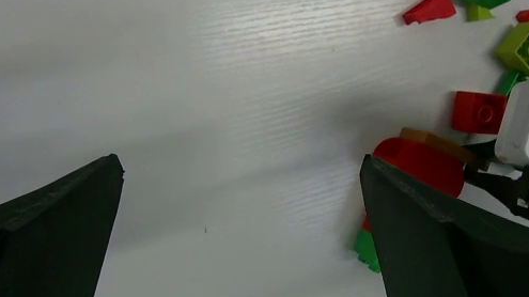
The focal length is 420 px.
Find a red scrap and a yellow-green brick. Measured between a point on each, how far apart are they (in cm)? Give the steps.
Red scrap: pixel (438, 5), depth ≈ 30.9 cm
Yellow-green brick: pixel (526, 49), depth ≈ 32.8 cm
Difference in the image plane ≈ 8.3 cm
Depth difference = 32.8 − 30.9 = 1.9 cm
Straight-line distance = √(difference in the image plane² + depth difference²) = √(8.3² + 1.9²) = 8.5 cm
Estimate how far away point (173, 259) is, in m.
0.30
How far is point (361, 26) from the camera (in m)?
0.31
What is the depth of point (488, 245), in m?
0.07
